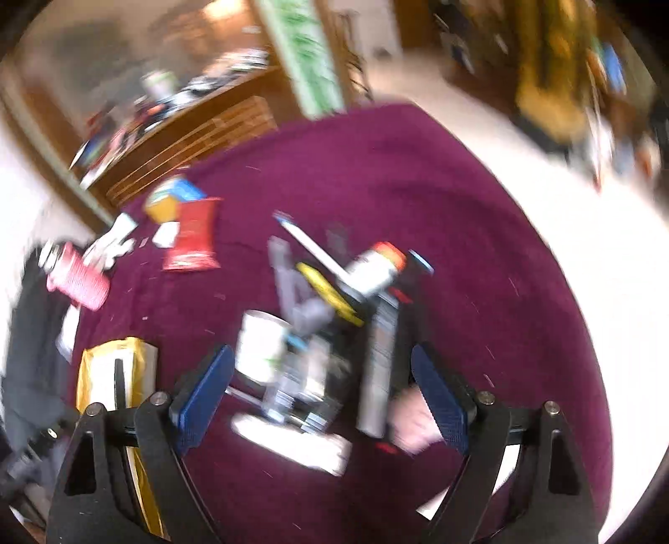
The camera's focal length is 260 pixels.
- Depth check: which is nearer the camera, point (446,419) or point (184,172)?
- It looks like point (446,419) is nearer.
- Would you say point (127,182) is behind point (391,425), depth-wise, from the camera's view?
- yes
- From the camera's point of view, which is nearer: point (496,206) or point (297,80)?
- I'd say point (496,206).
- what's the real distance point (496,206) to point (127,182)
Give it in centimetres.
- Best guess: 142.9 cm.
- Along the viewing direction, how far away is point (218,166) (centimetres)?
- Roughly 50.2 cm from the viewpoint.
